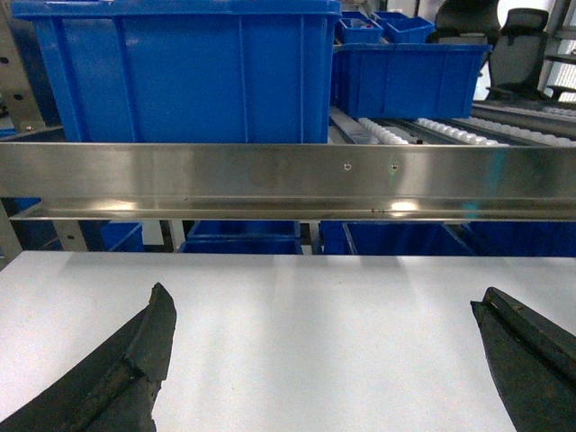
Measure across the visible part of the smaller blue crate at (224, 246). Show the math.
Actual size ≈ 34.8 cm
Endpoints: (180, 246), (301, 246)
Size in the image = 301 - 180 = 121 px
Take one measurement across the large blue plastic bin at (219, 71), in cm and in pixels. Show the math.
Actual size ≈ 32.4 cm
Endpoints: (48, 71), (329, 71)
Size in the image = 329 - 48 = 281 px
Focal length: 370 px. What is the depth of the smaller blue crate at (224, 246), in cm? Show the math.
Distance from the camera = focal length · actual size / size in the image = 370 · 34.8 / 121 = 106.4 cm
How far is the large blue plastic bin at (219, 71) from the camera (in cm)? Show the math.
Distance from the camera = focal length · actual size / size in the image = 370 · 32.4 / 281 = 42.7 cm
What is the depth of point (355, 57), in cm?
86.8
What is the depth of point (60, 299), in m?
0.464
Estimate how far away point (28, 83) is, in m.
0.515
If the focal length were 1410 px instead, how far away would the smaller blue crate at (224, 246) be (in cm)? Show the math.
Distance from the camera = focal length · actual size / size in the image = 1410 · 34.8 / 121 = 405.5 cm
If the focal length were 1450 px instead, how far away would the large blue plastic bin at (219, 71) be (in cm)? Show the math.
Distance from the camera = focal length · actual size / size in the image = 1450 · 32.4 / 281 = 167.2 cm
